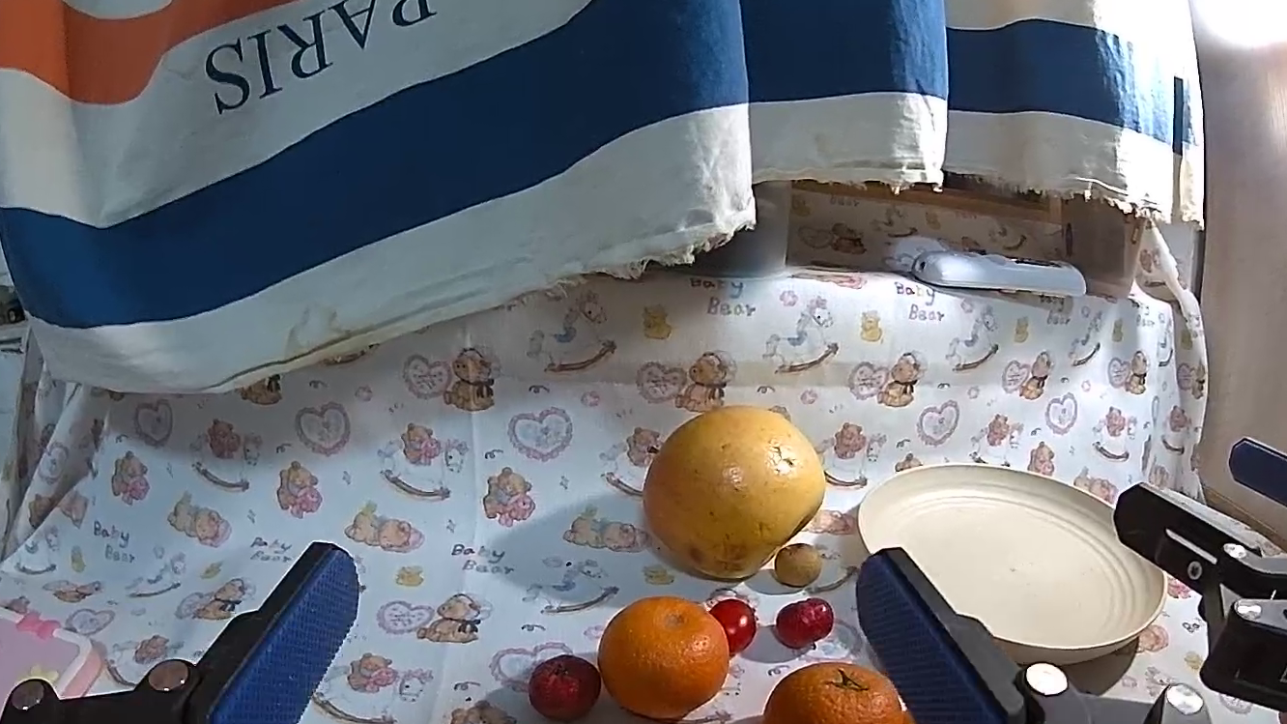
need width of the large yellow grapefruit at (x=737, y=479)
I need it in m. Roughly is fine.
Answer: Close to 0.09 metres.
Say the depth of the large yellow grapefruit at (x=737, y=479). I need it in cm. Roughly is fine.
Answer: 26 centimetres.
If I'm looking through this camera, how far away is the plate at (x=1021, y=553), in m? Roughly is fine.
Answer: 0.28 metres.
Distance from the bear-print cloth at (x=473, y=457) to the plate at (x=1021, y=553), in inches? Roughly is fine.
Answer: ~13 inches
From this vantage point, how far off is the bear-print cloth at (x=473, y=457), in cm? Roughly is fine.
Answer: Approximately 34 centimetres.
